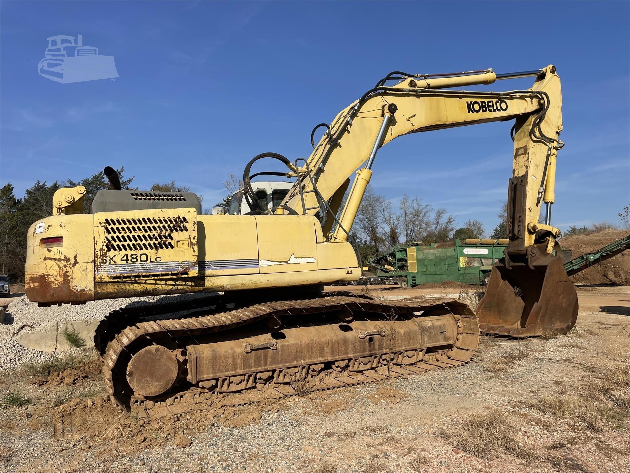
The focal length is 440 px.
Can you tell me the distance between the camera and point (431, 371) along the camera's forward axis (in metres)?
6.20

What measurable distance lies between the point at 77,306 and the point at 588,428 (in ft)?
33.0

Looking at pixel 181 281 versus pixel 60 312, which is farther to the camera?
pixel 60 312

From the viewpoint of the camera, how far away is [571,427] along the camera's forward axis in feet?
13.1

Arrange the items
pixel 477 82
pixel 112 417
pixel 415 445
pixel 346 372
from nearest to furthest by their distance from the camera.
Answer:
pixel 415 445 < pixel 112 417 < pixel 346 372 < pixel 477 82

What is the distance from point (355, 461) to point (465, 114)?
613 centimetres

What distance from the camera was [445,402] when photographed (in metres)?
4.82

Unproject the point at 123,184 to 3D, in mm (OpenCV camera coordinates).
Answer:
(-12985, -3521, 30078)

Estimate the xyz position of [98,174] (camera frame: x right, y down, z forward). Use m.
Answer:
(-17.75, -5.09, 36.38)

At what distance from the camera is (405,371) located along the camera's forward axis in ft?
20.1

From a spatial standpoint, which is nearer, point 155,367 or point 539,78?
point 155,367

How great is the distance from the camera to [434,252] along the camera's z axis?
73.8 feet

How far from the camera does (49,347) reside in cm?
806

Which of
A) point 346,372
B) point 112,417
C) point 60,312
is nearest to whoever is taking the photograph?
point 112,417

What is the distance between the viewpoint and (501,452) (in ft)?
11.6

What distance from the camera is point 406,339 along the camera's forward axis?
20.9 feet

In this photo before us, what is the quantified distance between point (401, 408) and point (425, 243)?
954 inches

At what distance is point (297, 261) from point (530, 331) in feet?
14.8

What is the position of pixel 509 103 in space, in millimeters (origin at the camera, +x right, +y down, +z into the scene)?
(3520, -2410, 8023)

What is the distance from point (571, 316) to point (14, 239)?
129 feet

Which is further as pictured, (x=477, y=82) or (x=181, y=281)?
(x=477, y=82)

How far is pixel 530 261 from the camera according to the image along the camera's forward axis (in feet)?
25.5

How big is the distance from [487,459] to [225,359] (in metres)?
3.00
